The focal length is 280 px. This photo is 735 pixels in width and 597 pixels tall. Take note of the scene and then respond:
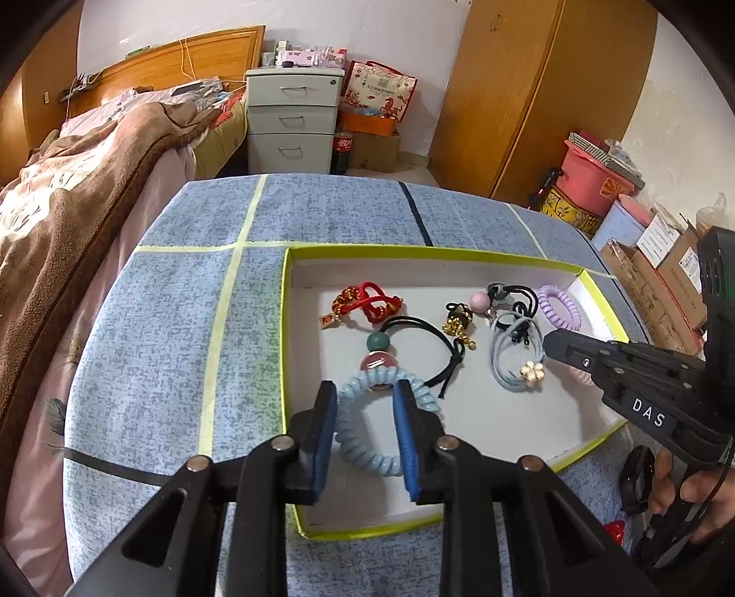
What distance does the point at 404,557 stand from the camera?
9.5cm

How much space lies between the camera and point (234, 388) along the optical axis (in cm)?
13.4

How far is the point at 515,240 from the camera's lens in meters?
0.27

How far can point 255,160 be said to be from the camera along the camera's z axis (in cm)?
106.3

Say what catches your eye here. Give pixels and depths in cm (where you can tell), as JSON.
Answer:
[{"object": "cream flower", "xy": [533, 374], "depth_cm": 15.2}, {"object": "light blue coil tie", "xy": [367, 451]}, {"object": "black watch", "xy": [636, 477]}, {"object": "red knot charm", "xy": [367, 303], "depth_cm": 15.6}]

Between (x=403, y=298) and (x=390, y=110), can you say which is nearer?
(x=403, y=298)

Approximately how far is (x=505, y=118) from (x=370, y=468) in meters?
1.16

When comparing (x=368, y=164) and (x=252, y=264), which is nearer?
(x=252, y=264)

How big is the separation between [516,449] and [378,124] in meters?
1.51

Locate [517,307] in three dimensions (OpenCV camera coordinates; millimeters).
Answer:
(115, -6, 188)

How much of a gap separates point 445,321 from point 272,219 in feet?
0.54

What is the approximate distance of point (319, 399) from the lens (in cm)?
10.1

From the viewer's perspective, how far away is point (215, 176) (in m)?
0.79

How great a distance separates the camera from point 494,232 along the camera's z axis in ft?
0.89

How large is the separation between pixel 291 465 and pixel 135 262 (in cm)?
20.9

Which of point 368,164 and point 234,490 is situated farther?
point 368,164

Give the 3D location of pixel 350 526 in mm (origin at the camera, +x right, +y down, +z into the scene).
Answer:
(-6, 92, 99)

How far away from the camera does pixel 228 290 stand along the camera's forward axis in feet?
0.56
